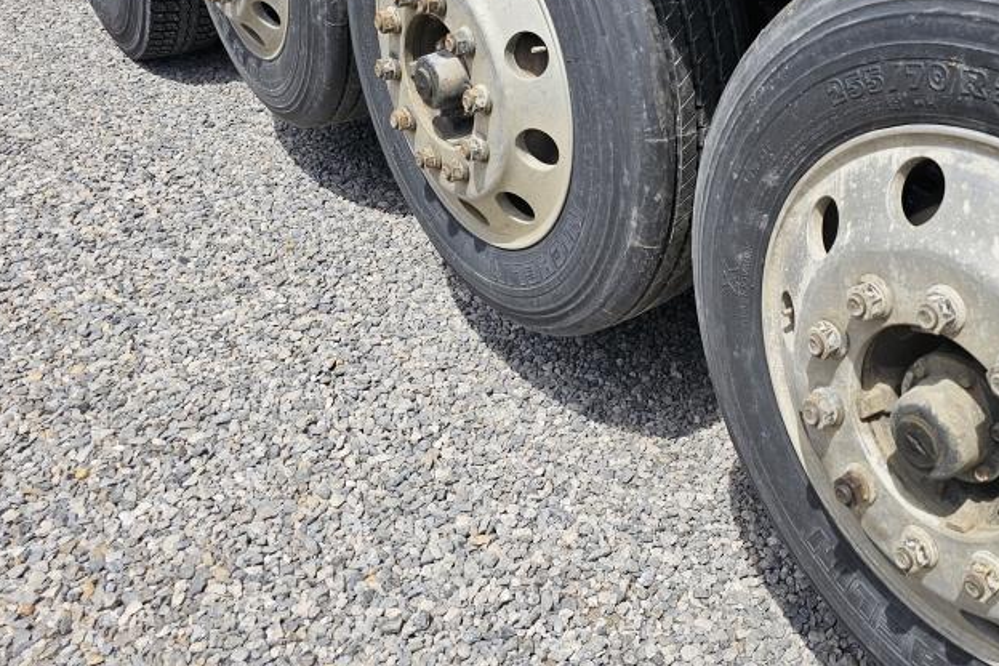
What's the actual width across the wheel center cap located at column 940, row 429?
Options: 17 centimetres | 9 centimetres
9 centimetres
